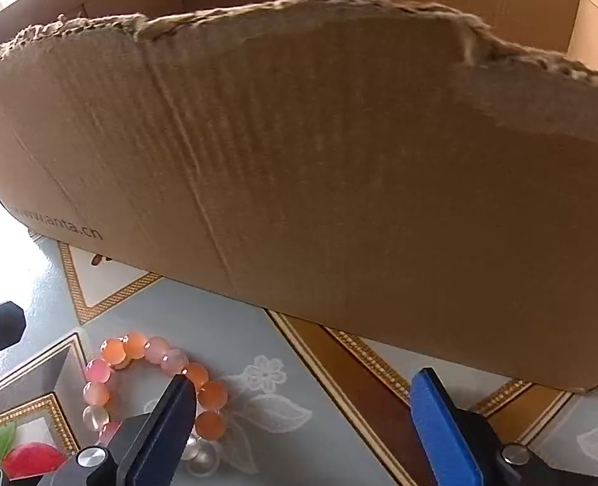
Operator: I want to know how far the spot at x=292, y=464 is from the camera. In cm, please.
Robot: 10.7 centimetres
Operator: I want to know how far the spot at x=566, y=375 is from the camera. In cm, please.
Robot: 10.1 centimetres
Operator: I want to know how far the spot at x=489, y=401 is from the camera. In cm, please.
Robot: 11.3 centimetres
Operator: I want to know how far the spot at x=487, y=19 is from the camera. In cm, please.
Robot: 20.1 centimetres
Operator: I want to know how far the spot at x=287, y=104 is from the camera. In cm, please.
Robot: 6.5 centimetres
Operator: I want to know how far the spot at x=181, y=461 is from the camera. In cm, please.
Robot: 10.9 centimetres
